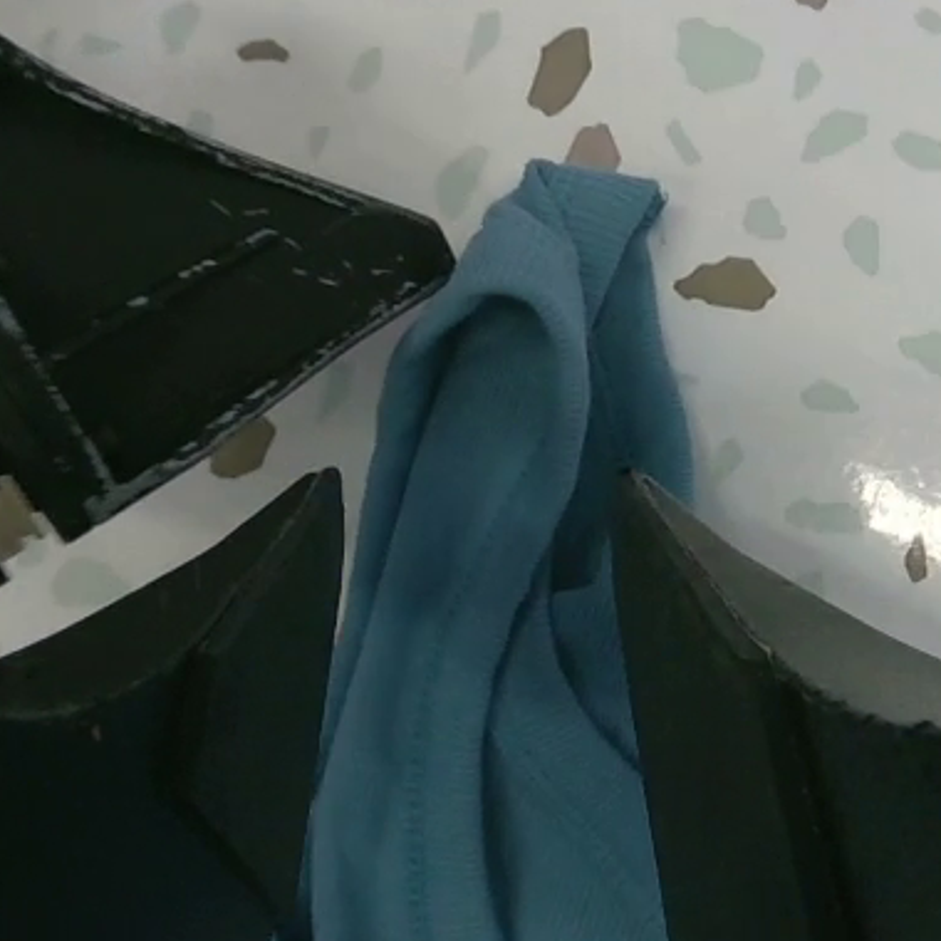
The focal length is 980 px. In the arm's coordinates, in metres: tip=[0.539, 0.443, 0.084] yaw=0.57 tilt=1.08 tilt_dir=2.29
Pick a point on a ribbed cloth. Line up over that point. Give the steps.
Ribbed cloth: pixel (476, 828)
Where the gripper would land: (532, 509)
Offset right in the picture ~ -0.013 m
Offset up in the picture ~ -0.061 m
Picture right, in the arm's axes = (cos(yaw), sin(yaw)) = (cos(0.57), sin(0.57)) = (0.842, 0.540)
Picture up, in the arm's axes = (-sin(yaw), cos(yaw)) = (-0.540, 0.842)
Move = offset right * picture right + offset up * picture up = -0.013 * (0.842, 0.540) + (-0.061) * (-0.540, 0.842) = (0.022, -0.058) m
Target = tip + move = (0.539, 0.443) + (0.022, -0.058) = (0.561, 0.385) m
Length of the move = sqrt(0.022**2 + (-0.058)**2) = 0.062 m
Lined up to begin with (within 0.02 m)? 0.062 >= 0.02, so no
